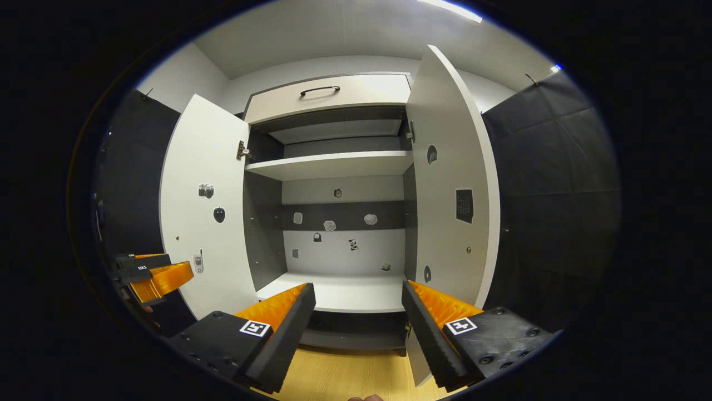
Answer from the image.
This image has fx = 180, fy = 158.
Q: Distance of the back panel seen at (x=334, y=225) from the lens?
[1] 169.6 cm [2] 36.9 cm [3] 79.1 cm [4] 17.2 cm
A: [3] 79.1 cm
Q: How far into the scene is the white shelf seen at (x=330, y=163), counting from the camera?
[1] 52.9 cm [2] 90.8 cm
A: [1] 52.9 cm
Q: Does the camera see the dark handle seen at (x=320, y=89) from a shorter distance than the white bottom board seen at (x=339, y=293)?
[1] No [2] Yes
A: [2] Yes
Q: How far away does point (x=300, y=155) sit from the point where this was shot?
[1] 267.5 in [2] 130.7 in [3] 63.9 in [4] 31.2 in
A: [4] 31.2 in
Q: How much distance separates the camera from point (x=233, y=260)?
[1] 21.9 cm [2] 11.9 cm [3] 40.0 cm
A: [3] 40.0 cm
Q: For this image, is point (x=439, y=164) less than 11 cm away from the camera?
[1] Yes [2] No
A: [2] No
